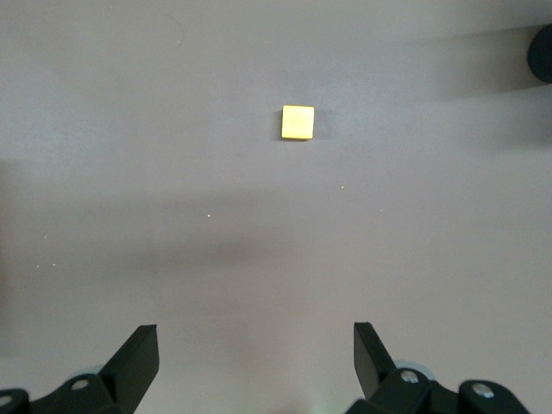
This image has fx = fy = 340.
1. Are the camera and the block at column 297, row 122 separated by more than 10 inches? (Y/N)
Y.
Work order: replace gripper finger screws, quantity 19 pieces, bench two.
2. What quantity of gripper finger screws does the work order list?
The work order lists 19 pieces.
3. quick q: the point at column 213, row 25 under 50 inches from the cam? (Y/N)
Y.
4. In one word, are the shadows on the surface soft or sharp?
Soft
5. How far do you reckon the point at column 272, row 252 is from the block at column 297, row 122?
Approx. 9.4 inches.
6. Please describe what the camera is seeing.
The view looks onto a mostly bare, smooth grey surface with a small yellow block on it. Two black gripper fingers reach in from the bottom corners, and part of a dark rounded object shows at the upper right edge. Soft shadows and faint reflections lie across the surface.
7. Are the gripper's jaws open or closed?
Wide open
